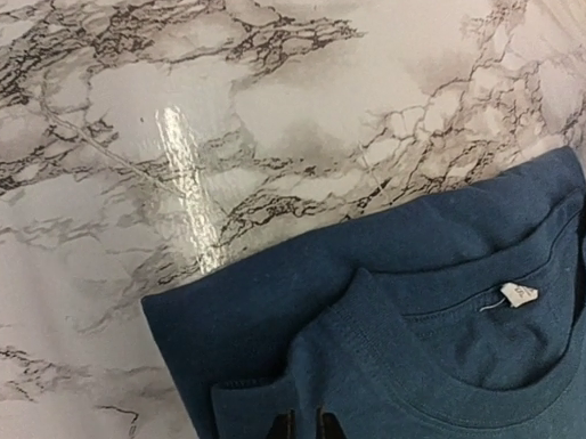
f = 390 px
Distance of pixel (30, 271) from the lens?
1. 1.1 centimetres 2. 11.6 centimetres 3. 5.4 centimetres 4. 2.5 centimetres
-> 2. 11.6 centimetres
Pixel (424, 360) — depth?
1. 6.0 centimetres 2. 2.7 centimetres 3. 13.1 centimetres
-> 3. 13.1 centimetres
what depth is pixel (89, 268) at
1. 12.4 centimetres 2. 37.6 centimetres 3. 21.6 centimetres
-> 1. 12.4 centimetres
